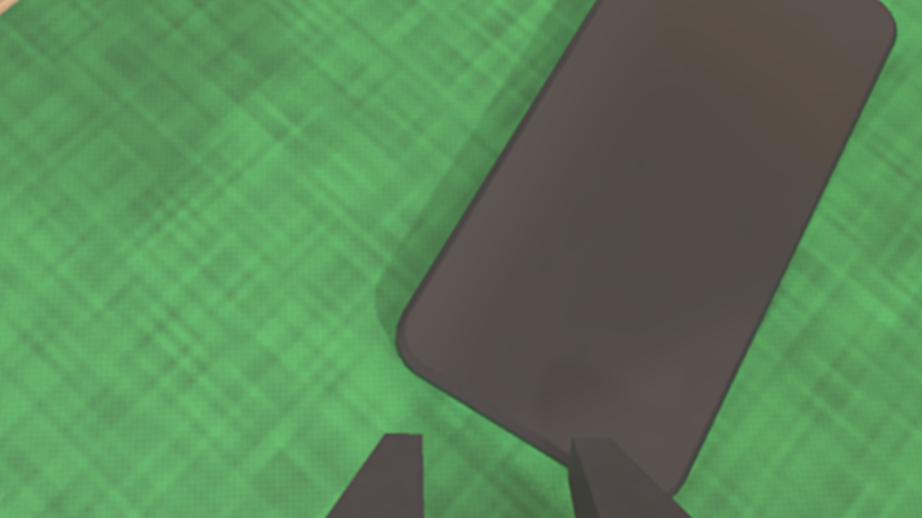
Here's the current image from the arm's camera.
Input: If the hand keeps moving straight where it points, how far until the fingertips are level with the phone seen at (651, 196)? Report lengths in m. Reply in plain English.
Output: Projected onto the approach axis, the distance from the fingertips to the phone seen at (651, 196) comes to 0.091 m.
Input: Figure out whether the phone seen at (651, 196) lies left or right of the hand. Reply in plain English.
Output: Relative to my fingers, the phone seen at (651, 196) is on my right.
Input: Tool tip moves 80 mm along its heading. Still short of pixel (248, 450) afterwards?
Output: no
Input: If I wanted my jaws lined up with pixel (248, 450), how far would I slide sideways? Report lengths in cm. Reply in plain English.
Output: The left/right displacement of pixel (248, 450) relative to the tool tip is 5.0 cm to the left.
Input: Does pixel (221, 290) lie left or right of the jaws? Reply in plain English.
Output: To bring the tool in line with pixel (221, 290), nudge it left.
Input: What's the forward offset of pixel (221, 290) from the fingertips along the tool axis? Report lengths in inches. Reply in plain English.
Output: The approach depth from the fingertips to pixel (221, 290) is about 2.9 in.
